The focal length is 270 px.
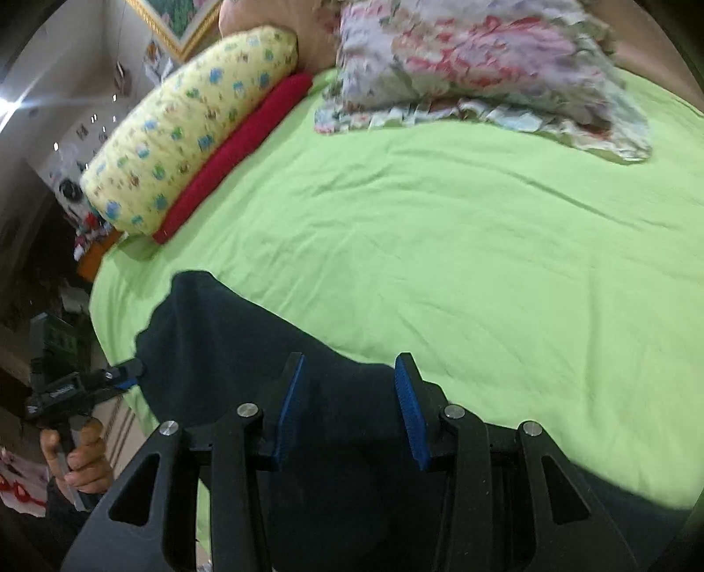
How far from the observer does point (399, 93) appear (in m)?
0.276

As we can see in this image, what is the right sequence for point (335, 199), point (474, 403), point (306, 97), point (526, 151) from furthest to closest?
point (306, 97), point (335, 199), point (526, 151), point (474, 403)

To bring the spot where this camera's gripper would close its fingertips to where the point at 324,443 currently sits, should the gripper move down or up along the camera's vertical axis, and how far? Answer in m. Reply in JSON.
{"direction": "down", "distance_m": 0.043}

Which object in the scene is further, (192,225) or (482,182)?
(192,225)

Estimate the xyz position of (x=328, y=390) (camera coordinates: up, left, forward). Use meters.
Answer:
(-0.055, 0.012, 0.140)

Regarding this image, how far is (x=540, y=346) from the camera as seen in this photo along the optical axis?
13.1cm

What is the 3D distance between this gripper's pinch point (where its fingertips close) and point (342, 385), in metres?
0.020

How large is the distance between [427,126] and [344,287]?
0.212 metres

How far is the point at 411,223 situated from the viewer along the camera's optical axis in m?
0.212

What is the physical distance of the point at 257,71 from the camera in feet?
1.223

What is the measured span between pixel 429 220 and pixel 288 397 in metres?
0.172

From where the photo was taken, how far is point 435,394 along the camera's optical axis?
0.090m

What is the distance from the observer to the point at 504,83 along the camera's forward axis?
7.11 inches

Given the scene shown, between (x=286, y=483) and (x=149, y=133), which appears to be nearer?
(x=286, y=483)

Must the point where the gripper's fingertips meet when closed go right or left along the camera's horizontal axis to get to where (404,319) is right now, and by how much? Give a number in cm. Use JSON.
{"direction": "right", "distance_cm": 3.5}

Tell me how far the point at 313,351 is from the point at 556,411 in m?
0.155

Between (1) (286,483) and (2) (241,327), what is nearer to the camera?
(1) (286,483)

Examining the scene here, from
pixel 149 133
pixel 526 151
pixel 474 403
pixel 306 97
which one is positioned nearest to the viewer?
pixel 474 403

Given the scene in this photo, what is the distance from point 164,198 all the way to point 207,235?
0.483 ft

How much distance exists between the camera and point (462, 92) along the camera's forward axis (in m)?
0.224

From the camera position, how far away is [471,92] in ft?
0.710

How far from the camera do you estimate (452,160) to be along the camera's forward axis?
223 mm

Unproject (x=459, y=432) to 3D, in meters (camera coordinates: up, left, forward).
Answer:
(-0.043, -0.033, 0.068)

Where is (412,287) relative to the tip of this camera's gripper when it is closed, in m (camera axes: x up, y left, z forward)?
(0.039, -0.043, 0.059)

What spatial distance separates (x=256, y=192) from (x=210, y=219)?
4.01 inches

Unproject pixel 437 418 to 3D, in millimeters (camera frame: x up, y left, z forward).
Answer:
(-41, -28, 76)

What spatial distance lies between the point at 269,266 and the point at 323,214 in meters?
0.075
